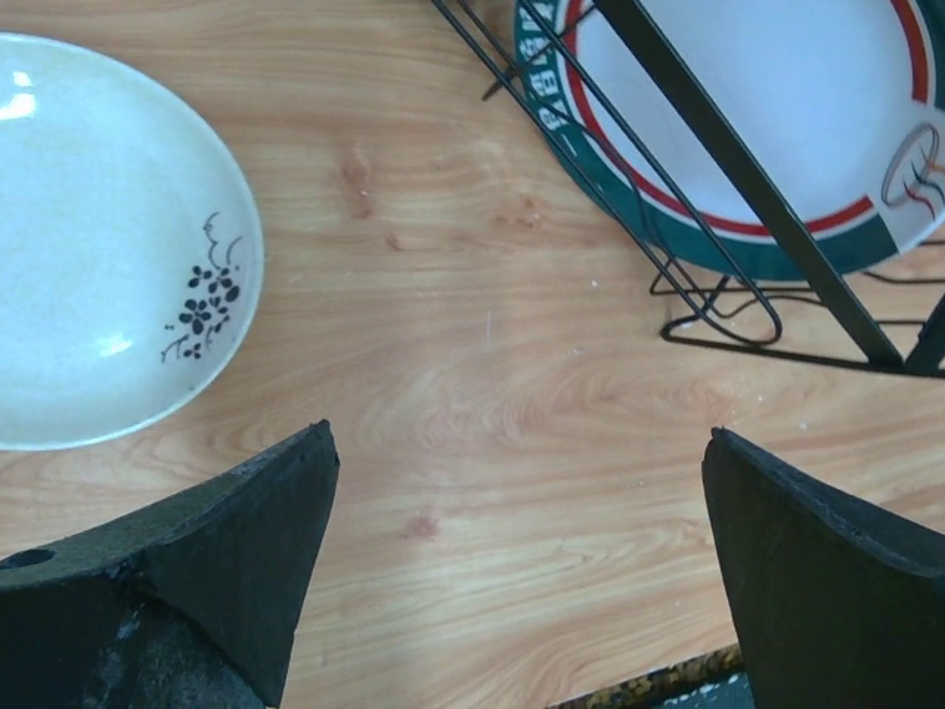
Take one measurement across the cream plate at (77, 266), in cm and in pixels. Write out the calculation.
Actual span ~ 15.0 cm
Edge pixels: (76, 46), (76, 445)
Span in the image = 445 - 46 = 399 px
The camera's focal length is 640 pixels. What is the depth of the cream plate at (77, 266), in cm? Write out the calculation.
Depth = focal length * actual span / span in the image = 640 * 15.0 / 399 = 24.1 cm
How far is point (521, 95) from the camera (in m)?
0.330
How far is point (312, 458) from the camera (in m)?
0.130
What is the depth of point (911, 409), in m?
0.496
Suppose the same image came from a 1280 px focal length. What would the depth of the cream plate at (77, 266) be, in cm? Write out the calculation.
Depth = focal length * actual span / span in the image = 1280 * 15.0 / 399 = 48.1 cm
